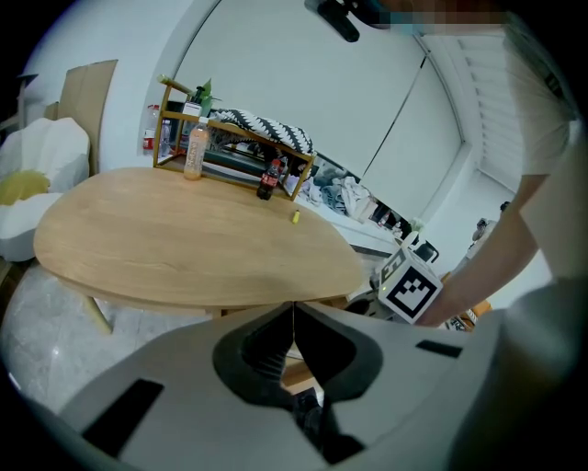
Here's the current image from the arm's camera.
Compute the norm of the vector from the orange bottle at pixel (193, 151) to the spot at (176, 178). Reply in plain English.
Straight line: 0.118 metres.
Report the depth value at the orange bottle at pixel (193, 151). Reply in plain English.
It's about 0.362 metres away.
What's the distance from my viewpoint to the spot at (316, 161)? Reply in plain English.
I'd estimate 1.259 metres.
